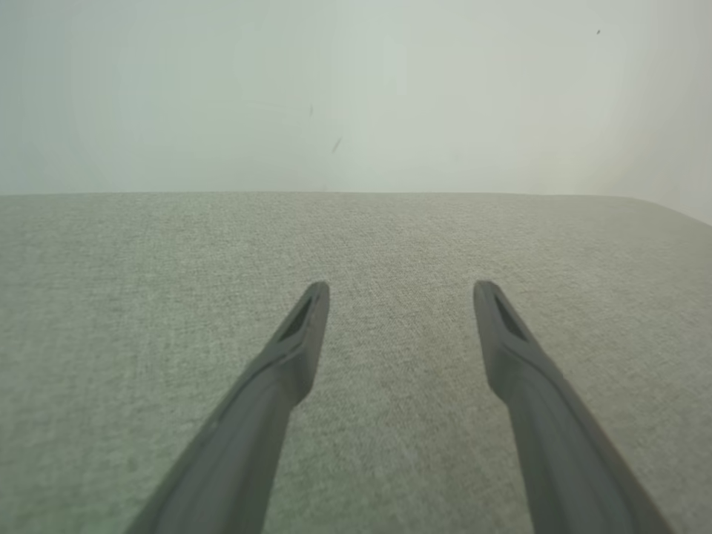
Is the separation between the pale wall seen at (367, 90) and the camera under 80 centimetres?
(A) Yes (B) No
(A)

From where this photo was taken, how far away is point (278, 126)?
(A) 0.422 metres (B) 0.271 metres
(A)

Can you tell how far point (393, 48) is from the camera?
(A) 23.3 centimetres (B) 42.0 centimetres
(B)

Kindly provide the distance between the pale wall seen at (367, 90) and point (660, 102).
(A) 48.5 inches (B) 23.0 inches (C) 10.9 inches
(B)

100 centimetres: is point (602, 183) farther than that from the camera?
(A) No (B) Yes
(A)

